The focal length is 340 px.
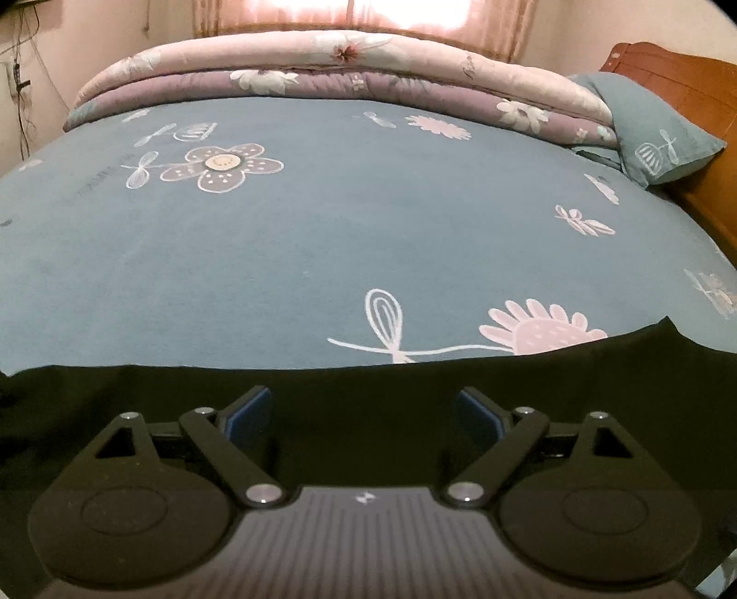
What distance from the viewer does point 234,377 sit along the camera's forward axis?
0.600 ft

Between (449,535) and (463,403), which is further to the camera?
(463,403)

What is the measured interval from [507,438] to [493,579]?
4.8 centimetres

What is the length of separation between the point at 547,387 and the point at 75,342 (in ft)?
1.164

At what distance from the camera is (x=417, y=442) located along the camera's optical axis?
0.585 ft

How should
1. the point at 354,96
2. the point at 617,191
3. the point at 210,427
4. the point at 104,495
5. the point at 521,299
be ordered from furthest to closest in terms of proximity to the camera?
the point at 354,96 → the point at 617,191 → the point at 521,299 → the point at 210,427 → the point at 104,495

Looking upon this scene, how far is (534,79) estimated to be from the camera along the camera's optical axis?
2.399ft

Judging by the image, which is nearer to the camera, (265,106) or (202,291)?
(202,291)

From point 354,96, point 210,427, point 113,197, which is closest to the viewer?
point 210,427

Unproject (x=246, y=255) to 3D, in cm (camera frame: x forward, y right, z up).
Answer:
(28.5, -10.4, 4.9)

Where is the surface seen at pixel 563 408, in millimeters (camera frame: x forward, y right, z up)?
(203, 138, -67)

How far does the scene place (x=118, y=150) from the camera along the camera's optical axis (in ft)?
1.519

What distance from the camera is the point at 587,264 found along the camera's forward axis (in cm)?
35.7

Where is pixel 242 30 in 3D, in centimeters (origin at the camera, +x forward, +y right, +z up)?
(156.5, -80.6, 184.2)

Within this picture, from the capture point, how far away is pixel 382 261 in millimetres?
302

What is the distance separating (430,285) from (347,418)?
14.7cm

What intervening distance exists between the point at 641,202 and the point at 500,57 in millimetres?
1804

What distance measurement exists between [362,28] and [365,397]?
7.672 ft

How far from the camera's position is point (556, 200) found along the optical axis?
48.0 cm

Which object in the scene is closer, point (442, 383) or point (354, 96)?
point (442, 383)

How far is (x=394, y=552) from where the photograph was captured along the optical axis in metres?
0.047

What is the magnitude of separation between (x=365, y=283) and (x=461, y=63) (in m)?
0.810

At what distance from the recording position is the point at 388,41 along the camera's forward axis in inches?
27.00
